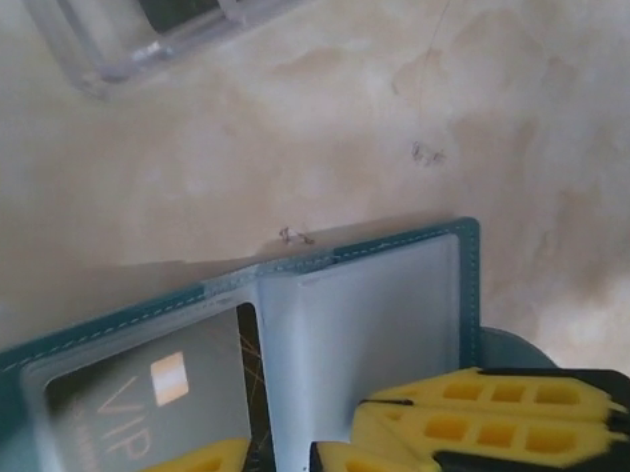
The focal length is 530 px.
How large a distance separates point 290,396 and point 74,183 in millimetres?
81

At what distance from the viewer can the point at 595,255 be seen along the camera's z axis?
0.770ft

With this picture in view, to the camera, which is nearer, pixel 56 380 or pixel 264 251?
pixel 56 380

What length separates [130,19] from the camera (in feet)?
0.381

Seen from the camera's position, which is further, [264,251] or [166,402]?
[264,251]

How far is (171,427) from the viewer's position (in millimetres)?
121

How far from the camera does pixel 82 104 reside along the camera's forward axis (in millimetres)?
113

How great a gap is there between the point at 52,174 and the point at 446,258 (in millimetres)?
116

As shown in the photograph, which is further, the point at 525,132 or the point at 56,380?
the point at 525,132

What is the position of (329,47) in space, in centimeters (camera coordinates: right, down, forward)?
(0.4, -5.0, 14.5)

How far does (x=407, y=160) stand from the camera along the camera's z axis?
0.547ft

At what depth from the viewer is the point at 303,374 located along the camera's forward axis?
0.146m

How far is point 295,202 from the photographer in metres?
0.147

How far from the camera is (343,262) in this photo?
15.1 cm

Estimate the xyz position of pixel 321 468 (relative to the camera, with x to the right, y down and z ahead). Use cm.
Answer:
(0.1, 3.5, 7.7)

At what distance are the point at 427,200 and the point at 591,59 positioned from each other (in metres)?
0.094

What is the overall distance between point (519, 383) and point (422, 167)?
7.1cm

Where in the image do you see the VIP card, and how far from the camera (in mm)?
[150,391], 116 mm
